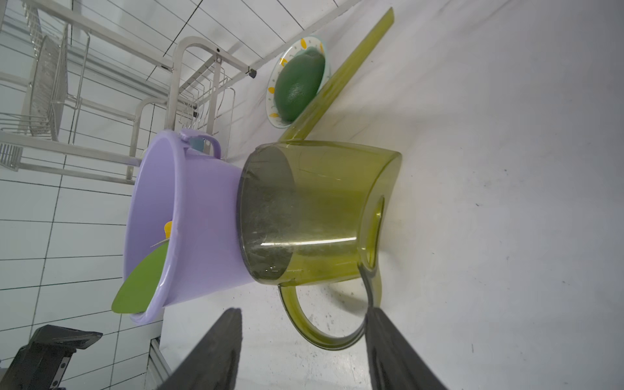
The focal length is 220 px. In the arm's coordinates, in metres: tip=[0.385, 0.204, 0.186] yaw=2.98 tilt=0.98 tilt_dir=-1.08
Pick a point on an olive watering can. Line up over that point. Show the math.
Olive watering can: pixel (320, 209)
Where the gripper would land: (417, 285)
Error right in the image ≈ -0.052 m
Error up in the image ≈ 0.063 m
Image right, in the arm's axes = (cos(yaw), sin(yaw)) = (cos(2.98), sin(2.98)) = (-0.987, 0.161)
Image up, in the arm's axes = (-sin(yaw), cos(yaw)) = (-0.161, -0.987)
Move = error right · image right + error up · image up = -0.052 · (-0.987, 0.161) + 0.063 · (-0.161, -0.987) = (0.041, -0.071) m
New position = tip + move = (0.385, 0.204) + (0.041, -0.071) = (0.426, 0.133) m
Length of the move = √(0.041² + (-0.071)²) = 0.082 m
Lined up before the move (within 0.02 m)? 0.082 ≥ 0.02, so no
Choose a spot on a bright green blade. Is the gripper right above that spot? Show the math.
Bright green blade: pixel (142, 284)
Where the gripper would land: (417, 285)
Error right in the image ≈ -0.237 m
Error up in the image ≈ -0.005 m
Image right, in the arm's axes = (cos(yaw), sin(yaw)) = (cos(2.98), sin(2.98)) = (-0.987, 0.161)
Image up, in the arm's axes = (-sin(yaw), cos(yaw)) = (-0.161, -0.987)
Move = error right · image right + error up · image up = -0.237 · (-0.987, 0.161) + (-0.005) · (-0.161, -0.987) = (0.235, -0.033) m
New position = tip + move = (0.385, 0.204) + (0.235, -0.033) = (0.620, 0.171) m
Length of the move = √(0.235² + (-0.033)²) = 0.237 m
Lined up (within 0.02 m)? 0.237 ≥ 0.02, so no
